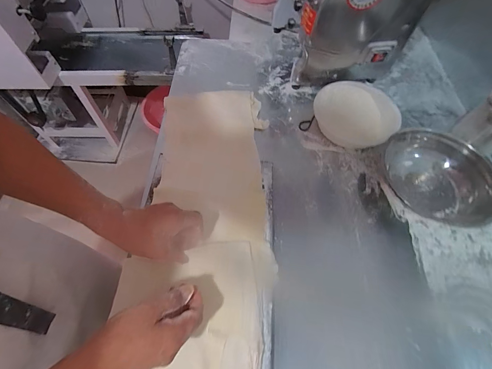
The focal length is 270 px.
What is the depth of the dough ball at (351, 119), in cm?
65.6
